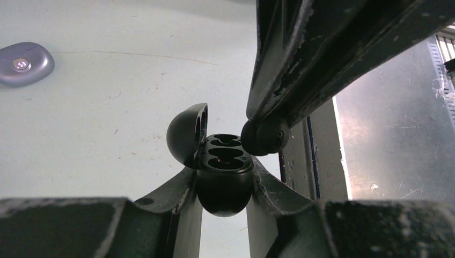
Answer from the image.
<question>can u tell if the glossy black earbud located at (265, 137) is left or right of gripper
Answer in a sentence.</question>
<answer>To line up with the glossy black earbud located at (265, 137), the gripper must shift right.</answer>
<question>Between the black charging case located at (224, 191) and the pale purple earbud located at (24, 63), which lies closer to the gripper fingers? Answer in a sentence.</question>
<answer>Of the black charging case located at (224, 191) and the pale purple earbud located at (24, 63), the one the claw is nearest to is the black charging case.</answer>
<question>depth from camera for the glossy black earbud located at (265, 137)
Report lengths in cm. Answer in a sentence.</question>
<answer>From the viewpoint of this photo, the glossy black earbud located at (265, 137) is 9.5 cm away.</answer>
